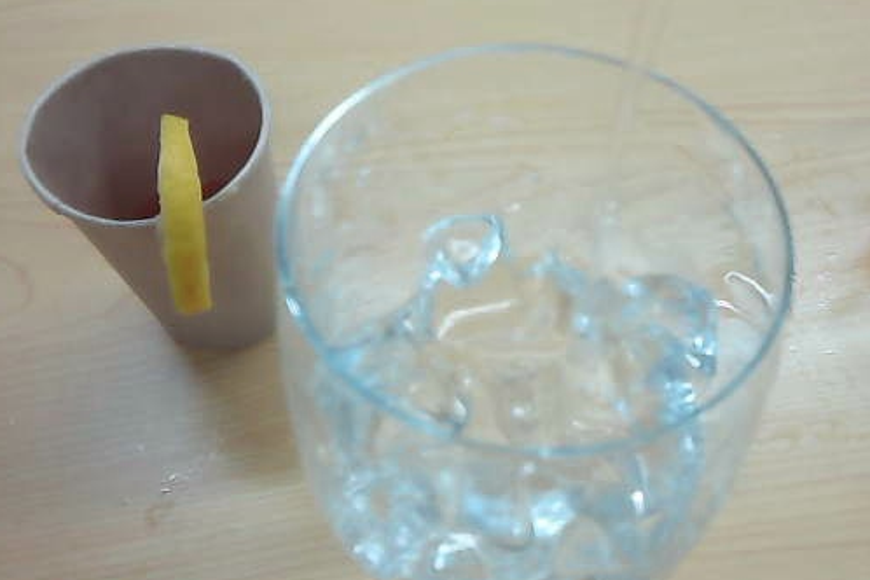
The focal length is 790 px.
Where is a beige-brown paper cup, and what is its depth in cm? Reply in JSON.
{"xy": [93, 130], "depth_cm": 26.9}
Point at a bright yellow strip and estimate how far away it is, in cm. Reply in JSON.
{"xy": [179, 173], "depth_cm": 20.1}
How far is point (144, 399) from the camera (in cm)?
29.9
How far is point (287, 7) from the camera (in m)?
0.417
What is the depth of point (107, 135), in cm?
27.5
